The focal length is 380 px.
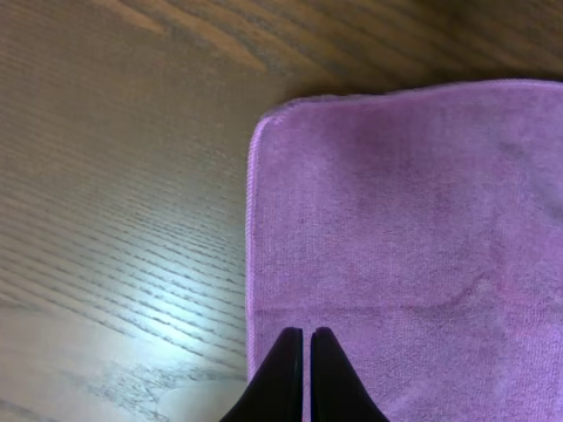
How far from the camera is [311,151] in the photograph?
22.9 centimetres

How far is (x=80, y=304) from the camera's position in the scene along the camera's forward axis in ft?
0.790

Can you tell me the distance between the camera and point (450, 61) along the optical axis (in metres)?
0.222

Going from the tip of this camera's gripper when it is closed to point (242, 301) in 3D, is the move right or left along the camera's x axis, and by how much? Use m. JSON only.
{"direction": "left", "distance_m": 0.029}

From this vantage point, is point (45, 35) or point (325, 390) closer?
point (325, 390)

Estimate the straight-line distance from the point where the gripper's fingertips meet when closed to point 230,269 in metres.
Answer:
0.147

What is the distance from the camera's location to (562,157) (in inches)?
8.96

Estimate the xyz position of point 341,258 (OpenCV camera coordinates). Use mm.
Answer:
(38, 29, 235)

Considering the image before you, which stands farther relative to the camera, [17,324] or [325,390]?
[17,324]

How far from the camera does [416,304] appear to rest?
23.5 cm

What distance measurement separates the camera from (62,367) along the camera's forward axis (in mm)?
246

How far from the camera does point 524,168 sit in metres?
0.228

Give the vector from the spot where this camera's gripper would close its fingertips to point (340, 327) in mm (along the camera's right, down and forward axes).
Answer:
(33, 40, 144)

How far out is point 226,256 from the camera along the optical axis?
237mm

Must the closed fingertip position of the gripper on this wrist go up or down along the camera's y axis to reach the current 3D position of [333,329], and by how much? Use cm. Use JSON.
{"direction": "down", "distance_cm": 4.1}

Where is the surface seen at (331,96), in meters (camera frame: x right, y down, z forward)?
(0.030, -0.068, 0.225)

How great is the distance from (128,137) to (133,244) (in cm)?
6.4

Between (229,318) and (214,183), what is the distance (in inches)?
3.34

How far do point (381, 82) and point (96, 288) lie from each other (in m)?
0.214

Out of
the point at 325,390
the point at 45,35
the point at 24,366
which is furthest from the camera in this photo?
the point at 24,366

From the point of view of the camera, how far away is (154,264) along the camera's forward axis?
9.36 inches

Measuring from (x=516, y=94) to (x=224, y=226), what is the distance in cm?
19.6

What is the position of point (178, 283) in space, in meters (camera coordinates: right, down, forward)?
(-0.063, 0.044, 0.239)

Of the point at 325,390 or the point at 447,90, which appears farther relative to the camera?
the point at 447,90

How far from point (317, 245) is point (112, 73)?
15.7cm

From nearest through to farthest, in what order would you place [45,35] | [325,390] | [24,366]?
[325,390]
[45,35]
[24,366]

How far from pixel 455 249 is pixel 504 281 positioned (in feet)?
0.130
